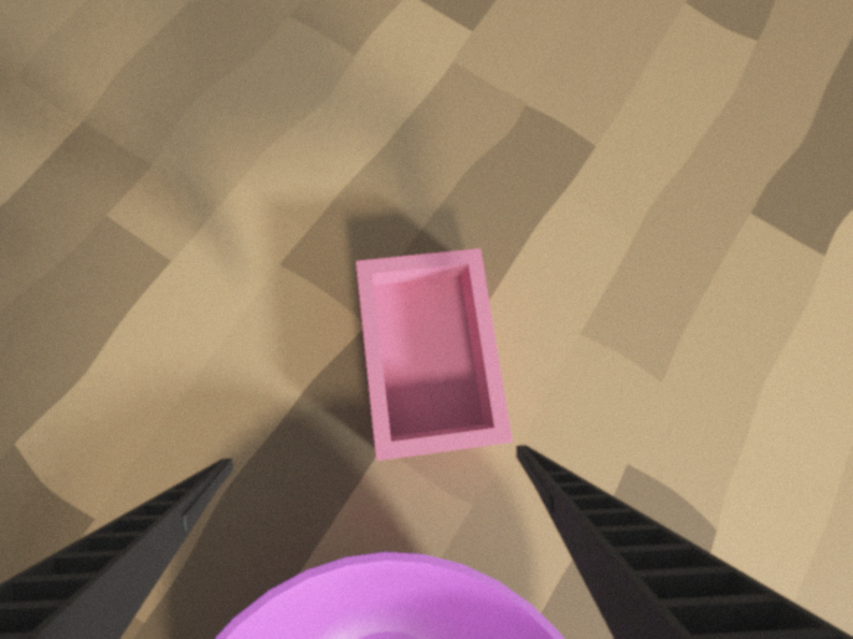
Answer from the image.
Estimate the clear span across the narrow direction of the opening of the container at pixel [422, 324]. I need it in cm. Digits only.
5.0
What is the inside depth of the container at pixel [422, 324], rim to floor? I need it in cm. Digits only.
2.3
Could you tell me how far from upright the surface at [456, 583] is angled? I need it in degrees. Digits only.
33
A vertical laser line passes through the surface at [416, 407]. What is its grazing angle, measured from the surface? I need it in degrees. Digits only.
90
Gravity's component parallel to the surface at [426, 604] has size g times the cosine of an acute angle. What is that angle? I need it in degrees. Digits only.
53
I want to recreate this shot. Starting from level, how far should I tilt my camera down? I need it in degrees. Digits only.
79
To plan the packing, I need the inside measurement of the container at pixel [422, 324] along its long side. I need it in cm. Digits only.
8.2
